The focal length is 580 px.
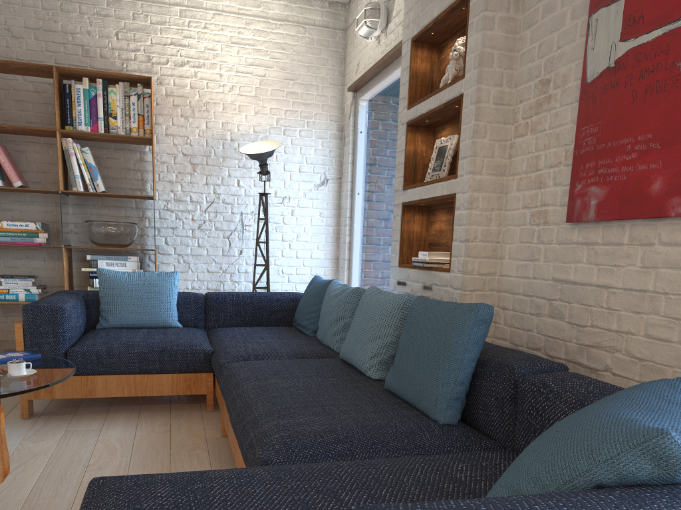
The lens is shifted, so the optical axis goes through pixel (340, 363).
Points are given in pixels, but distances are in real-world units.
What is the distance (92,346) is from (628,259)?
8.86 ft

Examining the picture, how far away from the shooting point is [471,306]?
1926 mm

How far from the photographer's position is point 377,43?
4.20 meters

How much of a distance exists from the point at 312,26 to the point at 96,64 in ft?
5.83

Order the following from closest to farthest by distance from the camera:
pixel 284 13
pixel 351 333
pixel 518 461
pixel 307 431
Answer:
pixel 518 461 → pixel 307 431 → pixel 351 333 → pixel 284 13

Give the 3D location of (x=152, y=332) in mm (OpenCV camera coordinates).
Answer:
(-1195, -195, 3687)

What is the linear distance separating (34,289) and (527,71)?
3.72m

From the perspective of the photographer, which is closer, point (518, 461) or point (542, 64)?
point (518, 461)

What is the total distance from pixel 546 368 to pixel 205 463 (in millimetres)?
1568

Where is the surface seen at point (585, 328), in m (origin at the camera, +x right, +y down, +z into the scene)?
(0.91, -0.13, 2.14)

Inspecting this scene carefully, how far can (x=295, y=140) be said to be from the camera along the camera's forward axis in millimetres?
5023

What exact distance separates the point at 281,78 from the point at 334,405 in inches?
151

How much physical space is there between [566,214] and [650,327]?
0.61 meters

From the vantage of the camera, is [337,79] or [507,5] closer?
[507,5]

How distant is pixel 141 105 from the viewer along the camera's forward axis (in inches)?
171

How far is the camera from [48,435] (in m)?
2.95

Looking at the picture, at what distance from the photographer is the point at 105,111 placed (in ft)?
14.1

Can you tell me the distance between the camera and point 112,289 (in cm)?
378

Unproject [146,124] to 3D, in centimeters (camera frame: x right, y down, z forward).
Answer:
(-147, -181, 439)

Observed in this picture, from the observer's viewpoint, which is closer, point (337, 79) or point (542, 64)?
point (542, 64)

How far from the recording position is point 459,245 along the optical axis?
271 centimetres

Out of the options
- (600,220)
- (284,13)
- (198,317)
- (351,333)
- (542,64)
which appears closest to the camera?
(600,220)

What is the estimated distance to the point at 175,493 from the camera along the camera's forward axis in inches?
52.3
